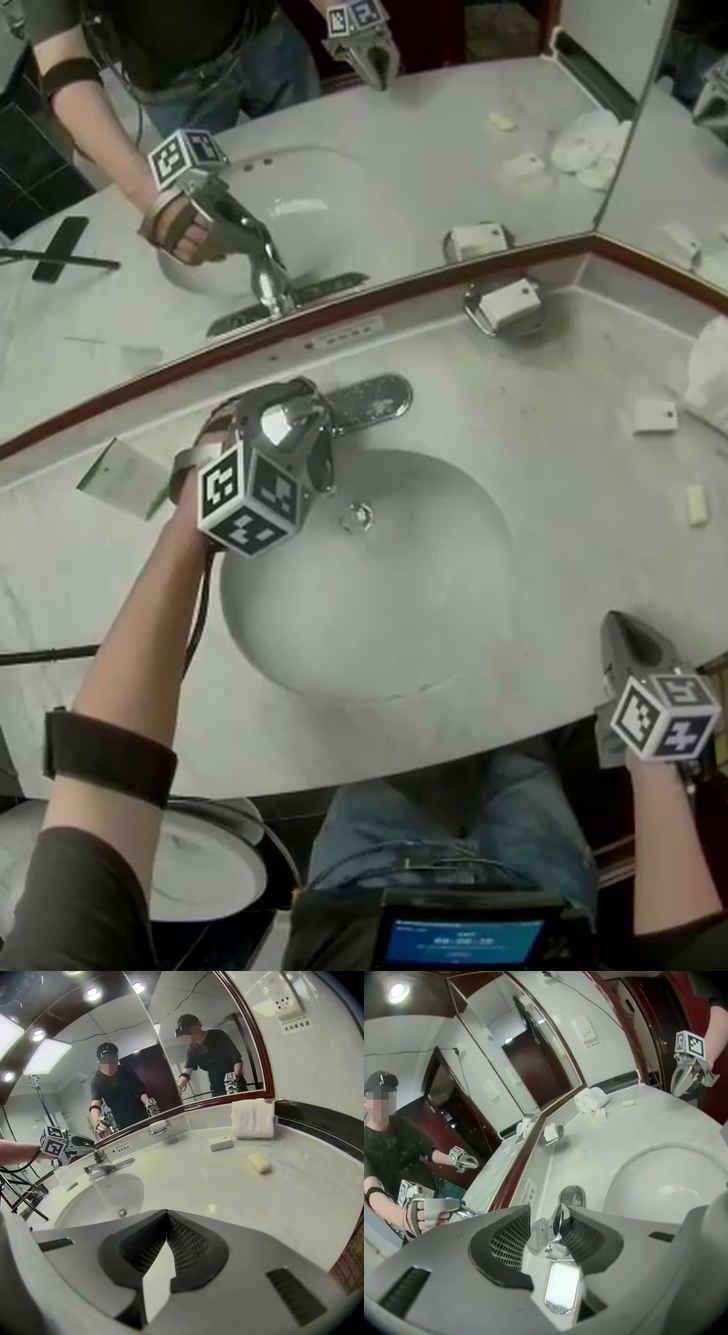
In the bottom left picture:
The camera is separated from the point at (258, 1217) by 13.5 cm.
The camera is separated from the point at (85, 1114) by 138.1 cm.
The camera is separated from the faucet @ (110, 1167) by 42.2 cm.
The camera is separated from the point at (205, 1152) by 34.6 cm.
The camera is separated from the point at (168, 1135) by 53.3 cm.
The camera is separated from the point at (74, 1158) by 44.2 cm.
